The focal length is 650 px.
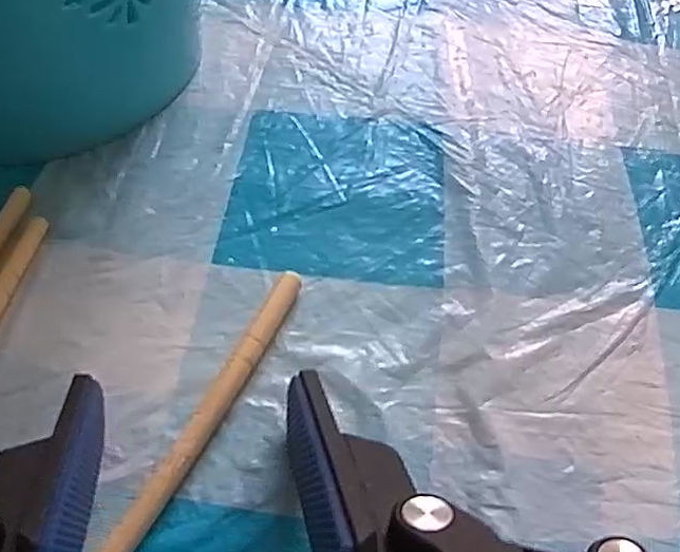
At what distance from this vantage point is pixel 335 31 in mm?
204

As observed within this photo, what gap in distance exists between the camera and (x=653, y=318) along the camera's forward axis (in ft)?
0.475

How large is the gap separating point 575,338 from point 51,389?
0.384ft

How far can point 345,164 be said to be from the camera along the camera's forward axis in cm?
17.0

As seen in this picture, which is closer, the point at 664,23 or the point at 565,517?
the point at 565,517

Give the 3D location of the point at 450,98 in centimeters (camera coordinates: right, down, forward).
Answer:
(3.4, -5.1, 18.7)

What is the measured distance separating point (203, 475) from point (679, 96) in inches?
7.33

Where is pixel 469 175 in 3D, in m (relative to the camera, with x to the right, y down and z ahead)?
(0.035, -0.026, 0.169)

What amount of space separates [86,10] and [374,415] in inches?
4.46

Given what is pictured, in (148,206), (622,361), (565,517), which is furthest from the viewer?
(148,206)

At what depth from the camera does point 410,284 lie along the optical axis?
14.9 centimetres

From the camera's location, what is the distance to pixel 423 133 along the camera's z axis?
0.581ft

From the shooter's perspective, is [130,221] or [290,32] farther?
[290,32]

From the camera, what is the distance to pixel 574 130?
0.180 metres

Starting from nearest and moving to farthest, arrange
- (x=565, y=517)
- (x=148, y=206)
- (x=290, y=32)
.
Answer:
(x=565, y=517)
(x=148, y=206)
(x=290, y=32)

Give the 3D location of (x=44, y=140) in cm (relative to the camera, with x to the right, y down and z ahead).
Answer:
(-7.9, -3.7, 16.1)

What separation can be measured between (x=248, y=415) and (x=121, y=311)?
0.128 ft

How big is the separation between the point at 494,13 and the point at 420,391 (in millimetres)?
145

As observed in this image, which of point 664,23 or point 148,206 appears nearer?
point 148,206

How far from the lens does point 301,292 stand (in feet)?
0.482

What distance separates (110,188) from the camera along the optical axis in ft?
0.534

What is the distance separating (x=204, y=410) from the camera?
128 mm

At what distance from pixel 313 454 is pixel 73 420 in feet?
0.126
